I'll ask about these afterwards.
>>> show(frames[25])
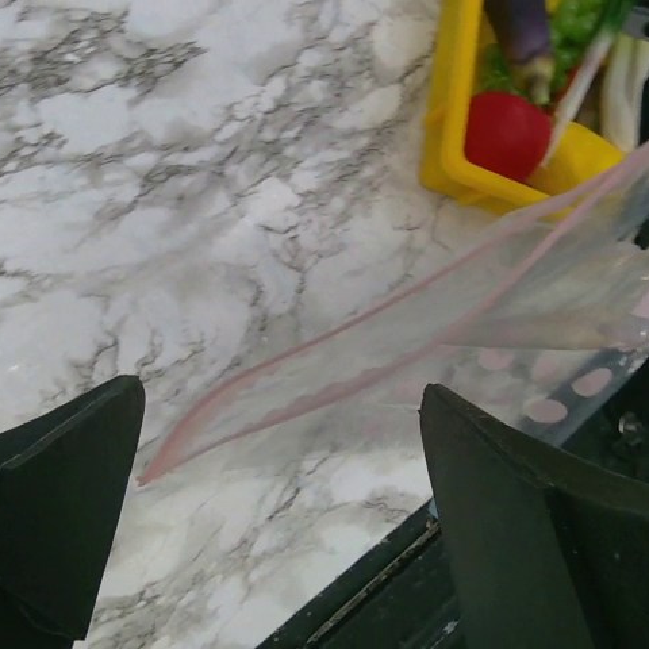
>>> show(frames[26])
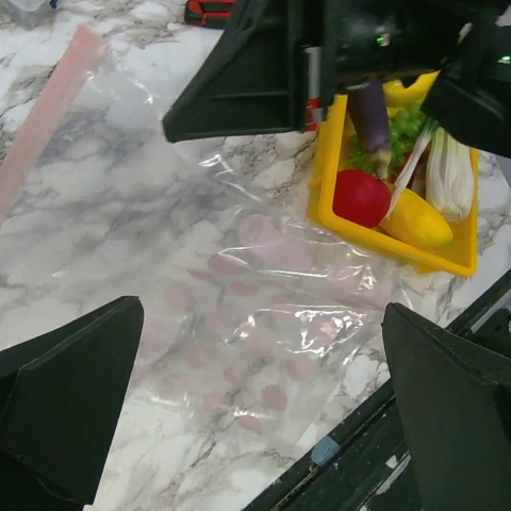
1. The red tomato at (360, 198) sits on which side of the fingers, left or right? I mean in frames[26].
right
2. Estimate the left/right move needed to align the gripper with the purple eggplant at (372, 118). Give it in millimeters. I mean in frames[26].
122 mm to the right
